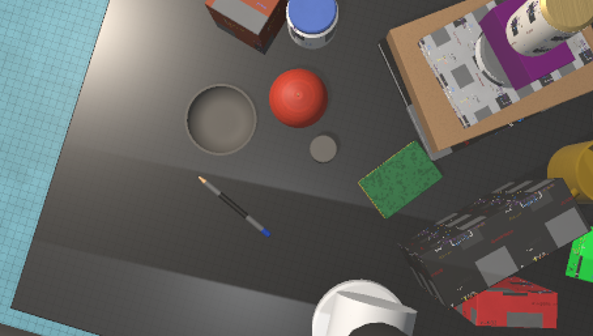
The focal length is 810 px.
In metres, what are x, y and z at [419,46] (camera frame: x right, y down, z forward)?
(0.150, -0.147, 0.977)

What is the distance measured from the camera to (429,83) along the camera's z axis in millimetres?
977

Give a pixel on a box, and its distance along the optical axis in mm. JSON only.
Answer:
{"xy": [494, 238], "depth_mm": 827}

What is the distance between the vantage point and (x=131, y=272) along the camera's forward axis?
3.447 feet

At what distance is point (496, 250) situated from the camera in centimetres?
82.7

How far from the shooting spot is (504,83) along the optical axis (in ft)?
3.020

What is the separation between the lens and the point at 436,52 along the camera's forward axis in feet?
3.130

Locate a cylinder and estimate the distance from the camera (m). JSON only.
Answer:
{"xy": [323, 149], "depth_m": 1.013}

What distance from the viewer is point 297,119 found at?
0.996m

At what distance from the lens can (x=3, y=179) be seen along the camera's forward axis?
1781mm

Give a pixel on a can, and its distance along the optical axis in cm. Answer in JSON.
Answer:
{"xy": [553, 15], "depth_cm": 70.8}

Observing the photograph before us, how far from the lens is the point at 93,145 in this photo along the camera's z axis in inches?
41.62

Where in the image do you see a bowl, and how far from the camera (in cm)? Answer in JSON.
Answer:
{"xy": [220, 119], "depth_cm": 105.1}
